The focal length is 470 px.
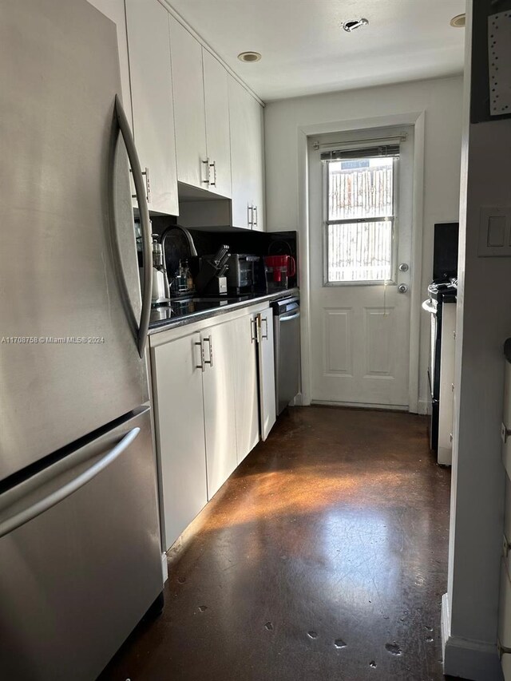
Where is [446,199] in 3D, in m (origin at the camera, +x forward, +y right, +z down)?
(3.22, 1.32, -0.97)

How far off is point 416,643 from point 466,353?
0.89 m

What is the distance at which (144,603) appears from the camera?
1.43m

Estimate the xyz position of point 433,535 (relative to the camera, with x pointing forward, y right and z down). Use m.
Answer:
(1.92, 0.73, 0.80)

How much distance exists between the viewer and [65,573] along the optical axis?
109 cm

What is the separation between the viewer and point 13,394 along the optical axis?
3.09 feet

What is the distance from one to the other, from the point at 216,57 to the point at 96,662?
279 centimetres

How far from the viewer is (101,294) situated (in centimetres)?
120

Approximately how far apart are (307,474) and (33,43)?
2.16 metres

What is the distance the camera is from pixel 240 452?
247 cm

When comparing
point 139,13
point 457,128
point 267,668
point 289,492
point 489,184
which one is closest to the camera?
point 489,184

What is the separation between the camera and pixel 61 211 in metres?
1.07

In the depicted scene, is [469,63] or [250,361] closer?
[469,63]

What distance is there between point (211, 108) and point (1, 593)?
243 centimetres

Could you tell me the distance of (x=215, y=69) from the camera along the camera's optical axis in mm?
2617

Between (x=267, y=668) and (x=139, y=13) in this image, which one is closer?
(x=267, y=668)

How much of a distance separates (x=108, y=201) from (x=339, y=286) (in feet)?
8.45

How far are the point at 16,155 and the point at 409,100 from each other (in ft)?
9.87

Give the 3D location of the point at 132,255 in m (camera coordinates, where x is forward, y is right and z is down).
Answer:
(1.33, -0.35, -0.24)

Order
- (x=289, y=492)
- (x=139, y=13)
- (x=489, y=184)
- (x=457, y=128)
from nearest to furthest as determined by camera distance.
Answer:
(x=489, y=184) < (x=139, y=13) < (x=289, y=492) < (x=457, y=128)

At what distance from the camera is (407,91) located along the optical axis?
3199mm

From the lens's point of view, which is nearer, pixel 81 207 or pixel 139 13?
pixel 81 207

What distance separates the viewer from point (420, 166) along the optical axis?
3.23m
